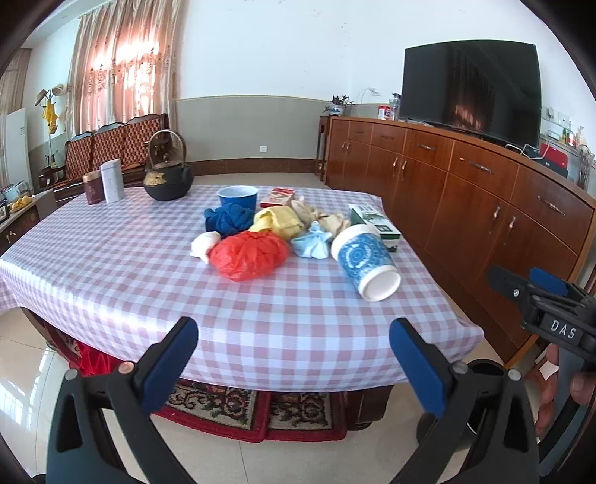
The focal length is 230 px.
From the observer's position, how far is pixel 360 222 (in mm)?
398

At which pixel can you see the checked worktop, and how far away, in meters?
[112, 268], 0.284 meters

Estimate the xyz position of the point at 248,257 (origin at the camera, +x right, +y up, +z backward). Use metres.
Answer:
(-0.052, -0.004, -0.273)

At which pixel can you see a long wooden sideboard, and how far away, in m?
(466,186), 0.784 m

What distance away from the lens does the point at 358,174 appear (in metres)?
1.726

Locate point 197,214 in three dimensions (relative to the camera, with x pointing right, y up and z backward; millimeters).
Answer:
(-207, 87, -468)

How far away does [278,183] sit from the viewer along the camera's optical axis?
2.346 metres

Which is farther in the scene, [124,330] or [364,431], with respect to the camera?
[364,431]

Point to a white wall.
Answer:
(291, 48)

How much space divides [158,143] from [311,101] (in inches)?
71.01

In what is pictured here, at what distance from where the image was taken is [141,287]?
259 mm

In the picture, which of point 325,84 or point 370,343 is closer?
point 370,343

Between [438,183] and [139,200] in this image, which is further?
[438,183]

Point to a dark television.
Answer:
(471, 86)

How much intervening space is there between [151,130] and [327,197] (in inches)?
97.20

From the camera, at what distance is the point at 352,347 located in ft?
0.724

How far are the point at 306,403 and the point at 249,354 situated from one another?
0.354 m

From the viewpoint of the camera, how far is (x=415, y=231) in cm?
117.4

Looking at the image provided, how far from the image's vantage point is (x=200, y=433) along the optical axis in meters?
0.424

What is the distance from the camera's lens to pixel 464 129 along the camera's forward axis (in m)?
0.903

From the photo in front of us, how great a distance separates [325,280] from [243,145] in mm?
2620
